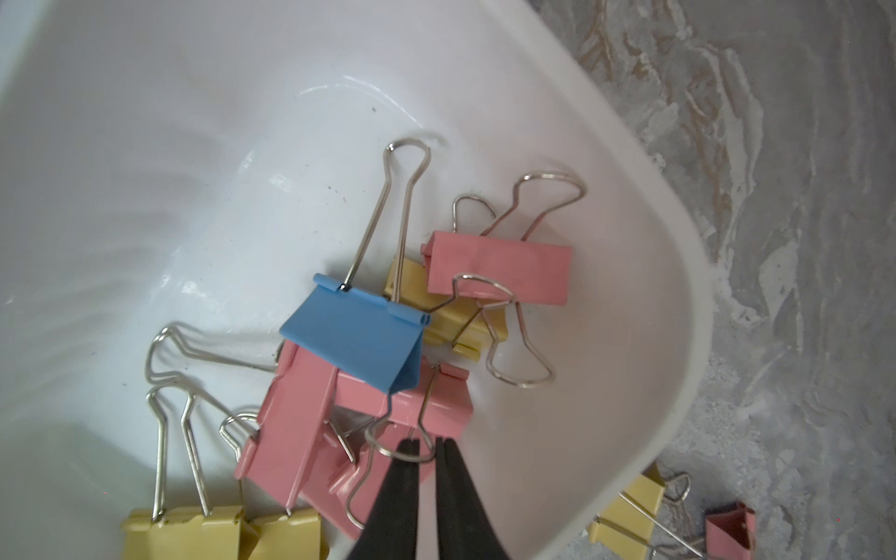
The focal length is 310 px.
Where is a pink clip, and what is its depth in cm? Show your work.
Pixel: (732, 526)
Edge pixels: (705, 530), (755, 530)
Size in the image = 755 − 705 = 50 px
Physical size ≈ 2.8 cm
Depth = focal length × physical size / size in the image = 310 × 2.8 / 50 = 17.4 cm
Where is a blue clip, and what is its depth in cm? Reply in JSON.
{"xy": [362, 331], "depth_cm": 10.8}
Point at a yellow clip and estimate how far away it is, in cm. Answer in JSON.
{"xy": [449, 319], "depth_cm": 11.5}
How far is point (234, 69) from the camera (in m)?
0.088
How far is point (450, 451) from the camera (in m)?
0.084
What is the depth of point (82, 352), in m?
0.114
